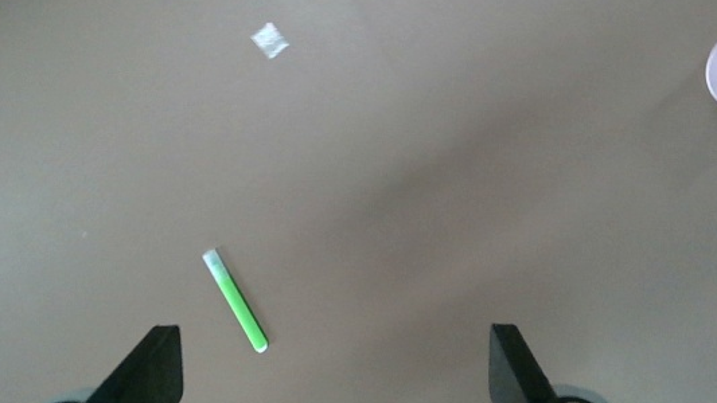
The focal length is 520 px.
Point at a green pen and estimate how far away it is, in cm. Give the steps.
Pixel: (211, 257)
Edges: (208, 252), (264, 351)
Size in pixels = √((264 − 208)² + (351 − 252)²) = 114 px
Physical size ≈ 13.3 cm
Distance = focal length × physical size ÷ size in pixels = 520 × 13.3 ÷ 114 = 60.7 cm
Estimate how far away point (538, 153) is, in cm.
55.0
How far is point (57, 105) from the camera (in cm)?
55.3
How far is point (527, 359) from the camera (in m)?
0.13
